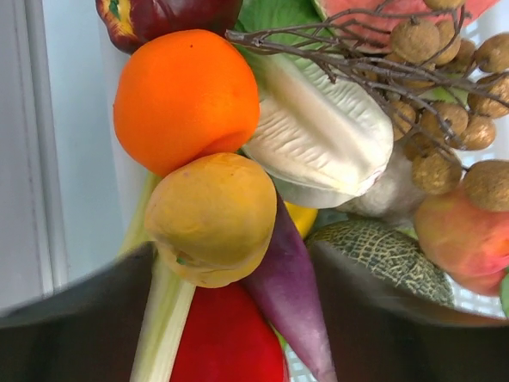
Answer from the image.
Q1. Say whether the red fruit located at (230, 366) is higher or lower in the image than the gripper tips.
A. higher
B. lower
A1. B

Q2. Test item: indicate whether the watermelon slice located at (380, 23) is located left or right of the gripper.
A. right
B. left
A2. A

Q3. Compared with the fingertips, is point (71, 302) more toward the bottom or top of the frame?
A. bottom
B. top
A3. A

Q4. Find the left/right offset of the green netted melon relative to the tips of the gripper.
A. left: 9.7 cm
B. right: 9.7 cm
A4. B

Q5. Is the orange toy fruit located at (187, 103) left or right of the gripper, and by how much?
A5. Left: 1.9 cm.

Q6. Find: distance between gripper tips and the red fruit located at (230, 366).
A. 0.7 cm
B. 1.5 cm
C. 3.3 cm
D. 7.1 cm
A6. D

